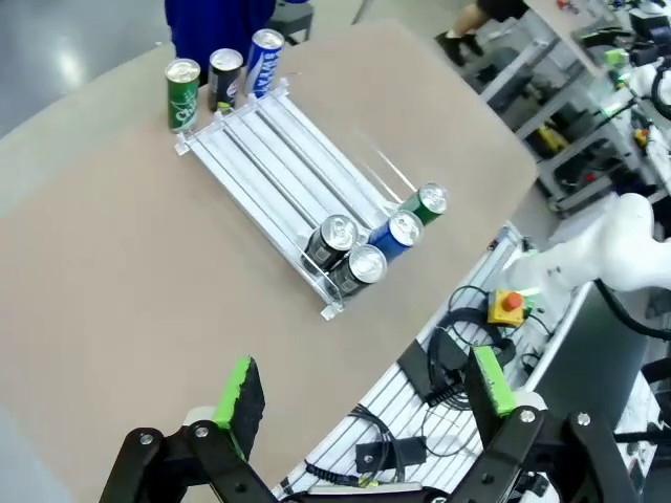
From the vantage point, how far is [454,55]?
2272 millimetres

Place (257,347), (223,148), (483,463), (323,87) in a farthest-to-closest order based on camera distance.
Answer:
1. (323,87)
2. (223,148)
3. (257,347)
4. (483,463)

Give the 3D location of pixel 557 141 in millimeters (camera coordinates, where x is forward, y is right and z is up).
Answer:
(2108, 1447, 748)

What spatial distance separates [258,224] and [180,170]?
0.16m

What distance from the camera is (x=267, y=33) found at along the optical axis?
1.826 ft

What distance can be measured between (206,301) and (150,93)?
1.51 metres

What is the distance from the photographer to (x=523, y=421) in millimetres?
85

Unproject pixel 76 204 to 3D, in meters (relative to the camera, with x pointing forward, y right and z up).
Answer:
(0.498, -0.408, 0.082)

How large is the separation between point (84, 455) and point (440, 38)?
2.82 meters

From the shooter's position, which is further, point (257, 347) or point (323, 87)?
point (323, 87)

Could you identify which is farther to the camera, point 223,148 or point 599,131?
point 599,131

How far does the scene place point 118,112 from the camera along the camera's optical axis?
148.3cm

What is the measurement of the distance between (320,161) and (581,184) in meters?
2.32

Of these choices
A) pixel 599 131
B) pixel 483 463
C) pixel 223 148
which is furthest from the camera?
pixel 599 131

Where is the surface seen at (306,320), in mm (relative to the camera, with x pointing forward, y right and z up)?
(570, -43, -96)

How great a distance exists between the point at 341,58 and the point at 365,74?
0.221ft

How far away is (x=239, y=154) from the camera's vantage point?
2.005ft

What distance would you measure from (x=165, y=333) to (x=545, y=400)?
83.5cm

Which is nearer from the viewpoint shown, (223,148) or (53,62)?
(223,148)

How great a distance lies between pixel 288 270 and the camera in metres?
0.58

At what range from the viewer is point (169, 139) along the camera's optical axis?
0.58 meters

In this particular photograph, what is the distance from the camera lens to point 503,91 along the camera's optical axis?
77.01 inches

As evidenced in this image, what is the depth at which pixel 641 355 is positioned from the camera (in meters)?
0.90
